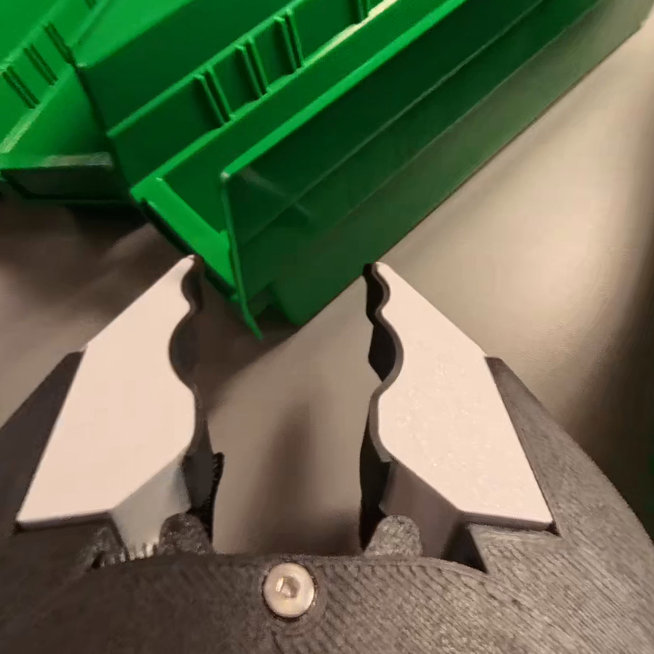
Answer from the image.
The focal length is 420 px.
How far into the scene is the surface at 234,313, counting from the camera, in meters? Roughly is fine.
About 0.20 meters from the camera.
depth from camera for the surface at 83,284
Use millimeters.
Around 232 millimeters.
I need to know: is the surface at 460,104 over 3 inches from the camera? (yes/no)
Yes
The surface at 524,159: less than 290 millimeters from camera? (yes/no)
Yes
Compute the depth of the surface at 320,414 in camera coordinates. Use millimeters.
Its depth is about 175 millimeters.
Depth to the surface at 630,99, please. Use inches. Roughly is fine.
It's 9 inches away.
